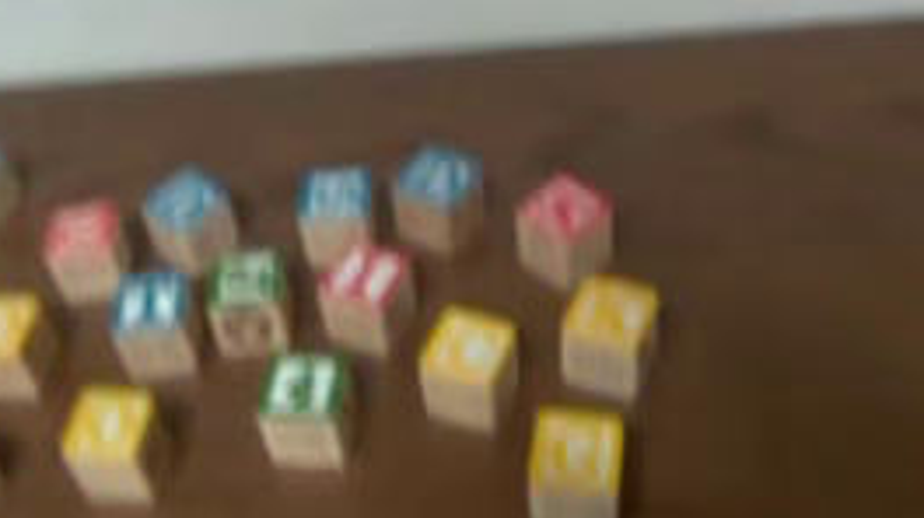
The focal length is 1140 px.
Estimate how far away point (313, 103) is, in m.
0.60
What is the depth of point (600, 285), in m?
0.44
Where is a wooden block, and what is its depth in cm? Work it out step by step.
Location: (568, 211)
Edge pixels: (528, 269), (600, 197)
Apparent span = sqrt((600 - 528)^2 + (269 - 197)^2) = 102 px
Real span ≈ 4.4 cm
Depth = focal length * real span / apparent span = 1140 * 4.4 / 102 = 49.2 cm
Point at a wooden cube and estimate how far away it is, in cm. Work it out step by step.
Location: (607, 337)
Edge pixels: (594, 389), (624, 281)
Apparent span = sqrt((624 - 594)^2 + (389 - 281)^2) = 112 px
Real span ≈ 4.3 cm
Depth = focal length * real span / apparent span = 1140 * 4.3 / 112 = 43.8 cm
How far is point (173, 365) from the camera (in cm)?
48.1
